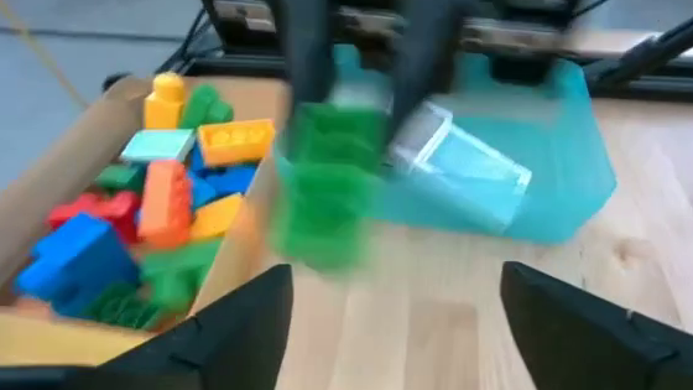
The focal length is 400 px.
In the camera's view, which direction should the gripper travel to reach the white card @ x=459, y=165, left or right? Right.
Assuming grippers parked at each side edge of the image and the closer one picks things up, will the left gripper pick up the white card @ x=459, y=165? No.
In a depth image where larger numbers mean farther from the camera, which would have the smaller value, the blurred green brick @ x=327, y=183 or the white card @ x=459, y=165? The blurred green brick.
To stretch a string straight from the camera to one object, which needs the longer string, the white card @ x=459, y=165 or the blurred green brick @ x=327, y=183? The white card.
